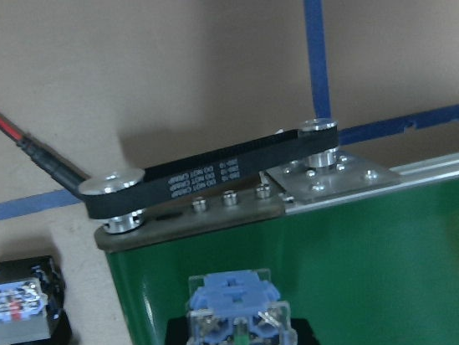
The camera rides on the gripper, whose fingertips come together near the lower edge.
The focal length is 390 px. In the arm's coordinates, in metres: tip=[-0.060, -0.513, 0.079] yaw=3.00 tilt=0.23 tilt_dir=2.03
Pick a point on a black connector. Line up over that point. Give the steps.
Black connector: at (60, 172)
Going straight down, the gripper lands at: (237, 341)
Error right in the picture ≈ -0.081 m
Error up in the picture ≈ 0.058 m
Picture right, in the arm's axes = (cos(yaw), sin(yaw)) = (cos(3.00), sin(3.00)) = (-0.990, 0.141)
Picture up, in the arm's axes = (-sin(yaw), cos(yaw)) = (-0.141, -0.990)
Move = error right · picture right + error up · picture up = -0.081 · (-0.990, 0.141) + 0.058 · (-0.141, -0.990) = (0.072, -0.069) m
Goal = tip + move = (-0.060, -0.513) + (0.072, -0.069) = (0.012, -0.582) m
Distance to move = √(0.072² + (-0.069)²) = 0.100 m
Lined up before the move (within 0.02 m)? 0.100 ≥ 0.02, so no
